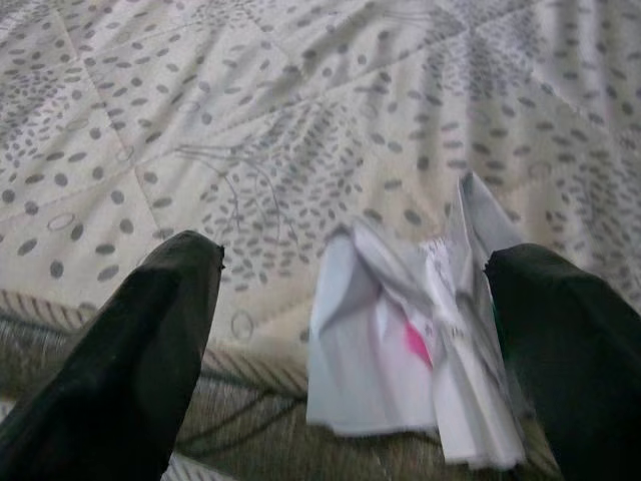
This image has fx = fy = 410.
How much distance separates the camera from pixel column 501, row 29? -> The depth is 23.2 cm.
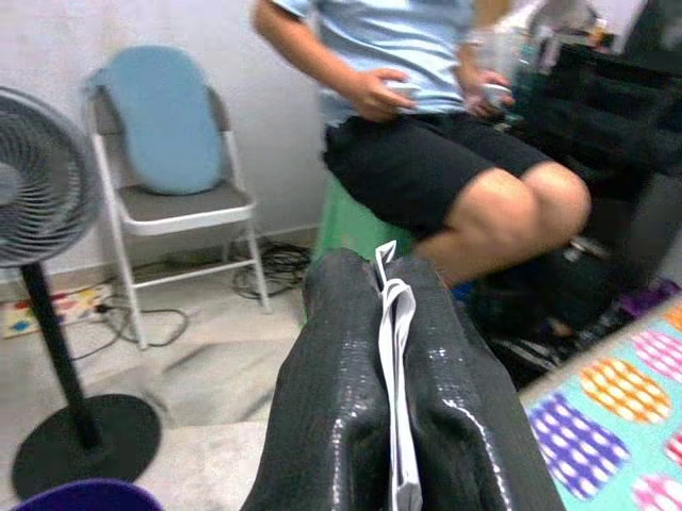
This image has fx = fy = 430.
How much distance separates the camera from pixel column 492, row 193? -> The depth is 72.5 cm.
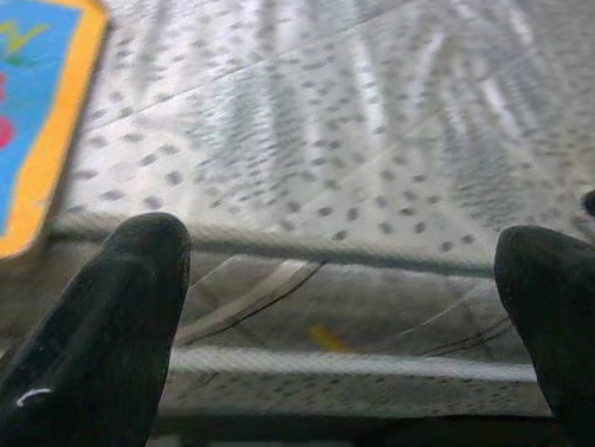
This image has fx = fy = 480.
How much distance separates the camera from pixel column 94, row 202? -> The depth is 21.9 cm.
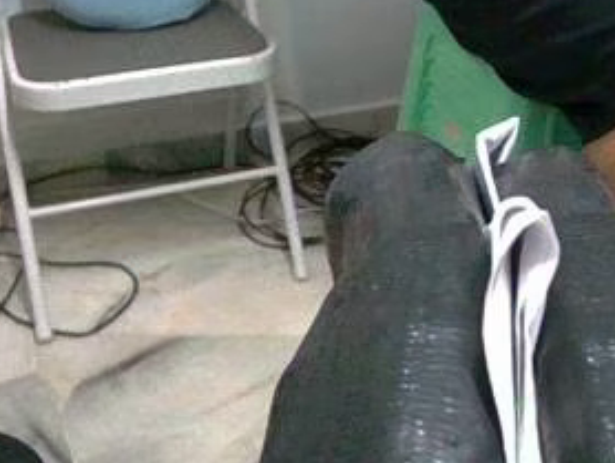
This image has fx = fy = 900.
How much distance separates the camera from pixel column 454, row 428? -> The depth is 5.8 cm.
